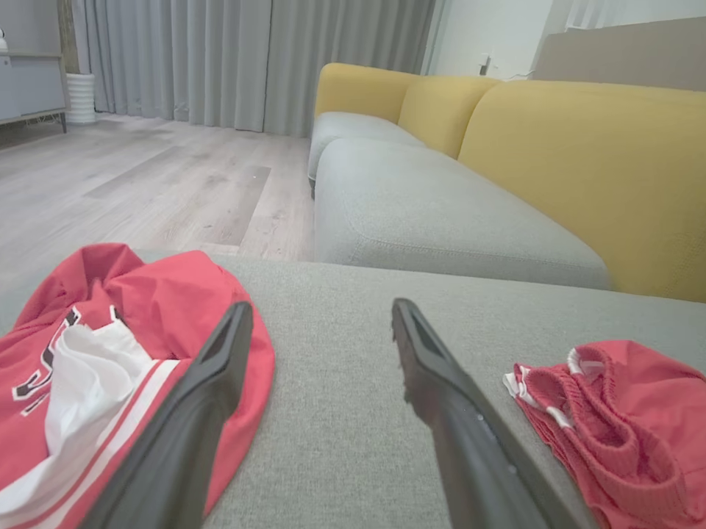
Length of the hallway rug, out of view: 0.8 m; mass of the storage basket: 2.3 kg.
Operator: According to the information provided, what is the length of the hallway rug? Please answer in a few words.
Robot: 0.8 m
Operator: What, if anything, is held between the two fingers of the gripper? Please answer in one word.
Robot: Nothing
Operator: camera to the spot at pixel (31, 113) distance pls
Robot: The spot at pixel (31, 113) sits about 1.97m away.
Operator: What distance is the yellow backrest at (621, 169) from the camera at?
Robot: Roughly 0.82m.
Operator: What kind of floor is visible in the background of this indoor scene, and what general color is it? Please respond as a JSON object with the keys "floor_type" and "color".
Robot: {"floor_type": "wood-look planks", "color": "light grayish brown"}
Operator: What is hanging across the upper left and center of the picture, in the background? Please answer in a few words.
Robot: Long gray curtains
